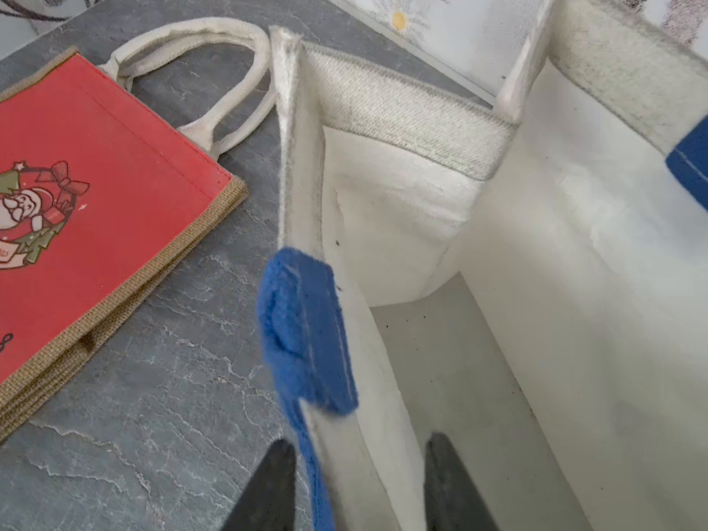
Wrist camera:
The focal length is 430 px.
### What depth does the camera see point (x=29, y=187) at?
Around 360mm.

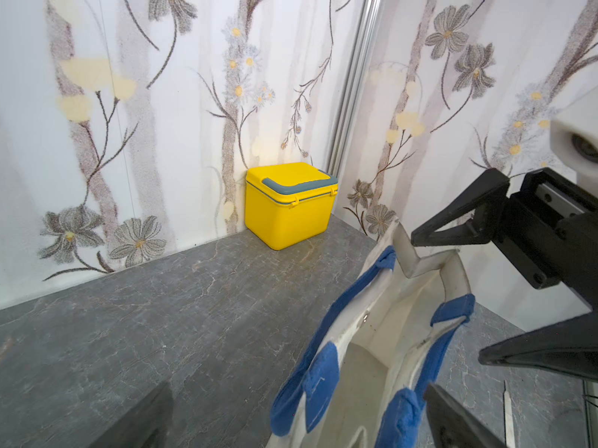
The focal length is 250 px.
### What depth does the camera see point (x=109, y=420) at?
Around 277mm.

